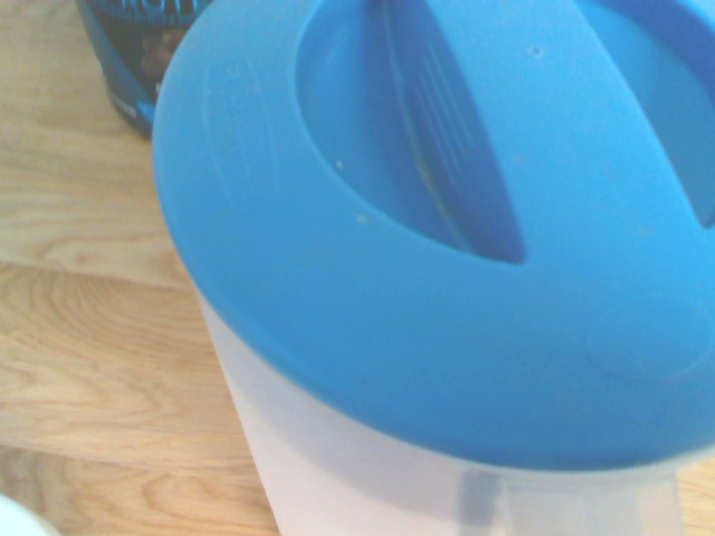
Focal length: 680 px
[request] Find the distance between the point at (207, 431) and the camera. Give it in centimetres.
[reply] 34.1 centimetres.
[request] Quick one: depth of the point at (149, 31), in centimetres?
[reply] 36.3 centimetres.
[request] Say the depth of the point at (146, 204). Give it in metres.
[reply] 0.408 metres.
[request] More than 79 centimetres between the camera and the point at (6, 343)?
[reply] No.
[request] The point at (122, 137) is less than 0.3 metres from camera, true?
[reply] No.
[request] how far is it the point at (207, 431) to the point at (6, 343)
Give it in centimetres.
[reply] 11.8 centimetres.
